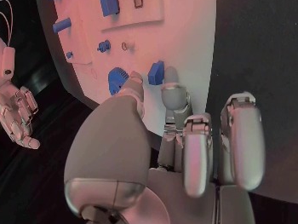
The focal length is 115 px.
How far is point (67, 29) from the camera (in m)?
0.208
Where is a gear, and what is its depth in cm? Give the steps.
Pixel: (117, 79)
Endpoints: (109, 88), (123, 69)
Apparent size = sqrt((123 - 109)**2 + (88 - 69)**2) = 24 px
Physical size ~ 4.1 cm
Depth = focal length * physical size / apparent size = 115 * 4.1 / 24 = 19.6 cm
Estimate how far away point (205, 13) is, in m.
0.089
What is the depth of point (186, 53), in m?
0.119
